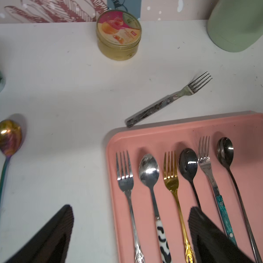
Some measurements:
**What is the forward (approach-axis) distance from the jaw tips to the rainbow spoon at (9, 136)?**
0.144 m

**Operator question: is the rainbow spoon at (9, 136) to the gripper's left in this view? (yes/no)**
yes

